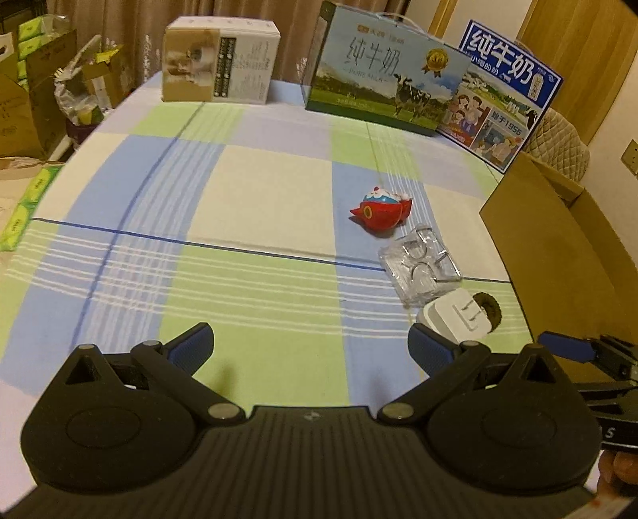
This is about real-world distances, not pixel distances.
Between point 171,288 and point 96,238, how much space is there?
0.329 ft

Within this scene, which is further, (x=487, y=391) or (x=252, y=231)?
(x=252, y=231)

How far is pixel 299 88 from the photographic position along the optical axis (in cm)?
54.1

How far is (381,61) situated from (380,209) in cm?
30.2

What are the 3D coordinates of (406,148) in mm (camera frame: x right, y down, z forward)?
(167, -185, 483)

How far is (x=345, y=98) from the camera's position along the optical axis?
46.7 centimetres

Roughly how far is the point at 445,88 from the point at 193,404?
0.59m

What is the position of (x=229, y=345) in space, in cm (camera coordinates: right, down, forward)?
(-6.1, 6.8, 21.0)

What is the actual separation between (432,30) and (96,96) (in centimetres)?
112.1

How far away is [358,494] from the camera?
0.04 meters

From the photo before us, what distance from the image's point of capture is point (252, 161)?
0.35 m

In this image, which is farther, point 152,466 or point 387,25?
point 387,25

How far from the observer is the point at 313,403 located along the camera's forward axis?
19.7cm

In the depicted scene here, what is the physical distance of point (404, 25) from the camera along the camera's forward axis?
1.200 feet

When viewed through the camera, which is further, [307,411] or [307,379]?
[307,379]

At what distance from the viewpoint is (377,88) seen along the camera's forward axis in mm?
454

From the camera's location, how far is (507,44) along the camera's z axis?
1.234 ft

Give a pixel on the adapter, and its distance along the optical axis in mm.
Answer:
(459, 317), 243 mm
